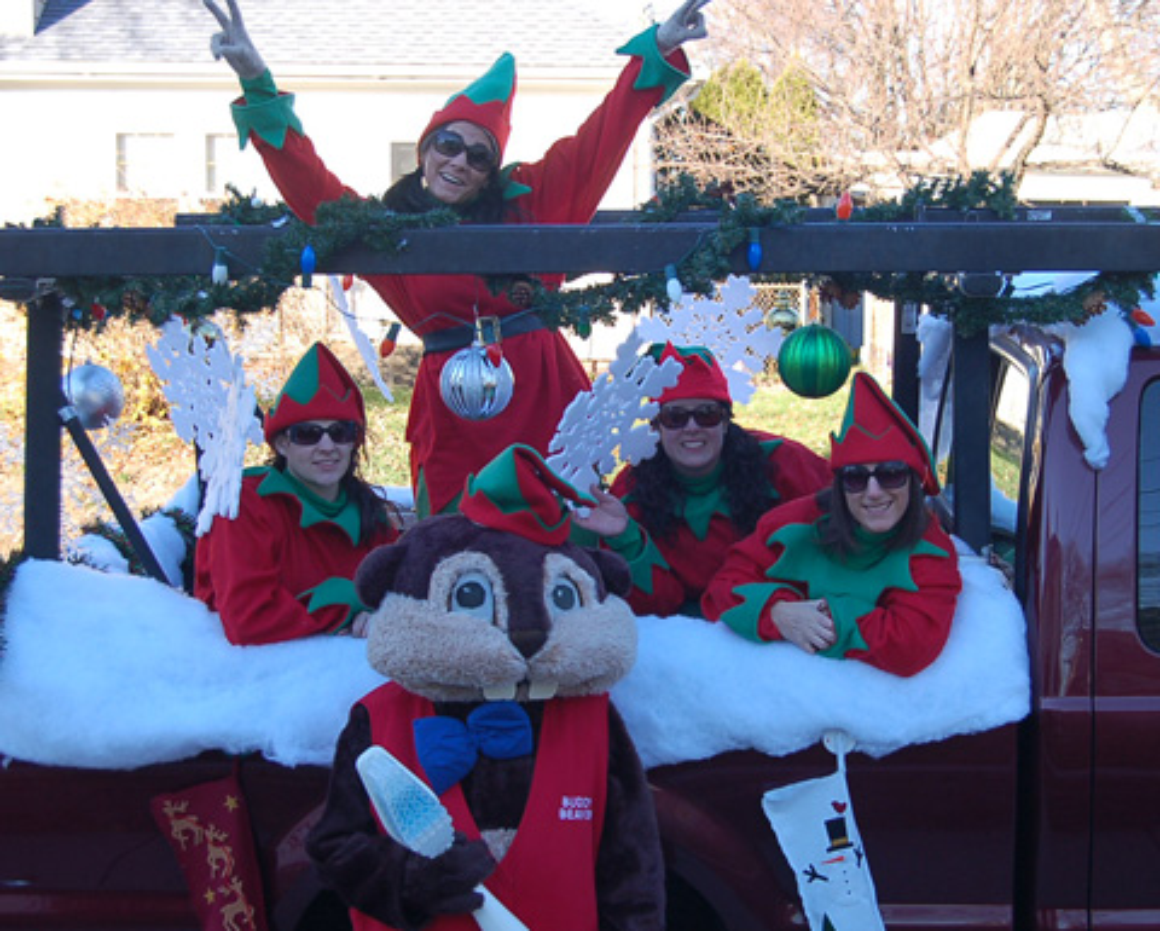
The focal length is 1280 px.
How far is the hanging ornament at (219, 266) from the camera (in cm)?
247.3
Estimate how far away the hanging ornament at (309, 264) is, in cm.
244.9
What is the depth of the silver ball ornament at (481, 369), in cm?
278.9
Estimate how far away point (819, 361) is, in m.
2.96
